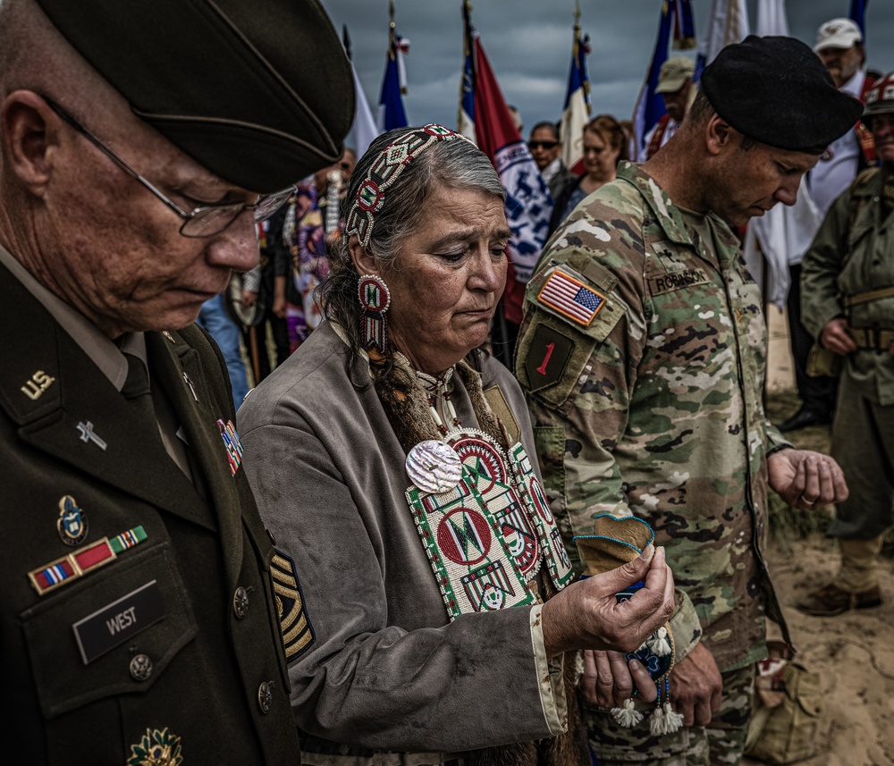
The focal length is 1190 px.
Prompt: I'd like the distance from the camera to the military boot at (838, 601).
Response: Around 306.8 cm.

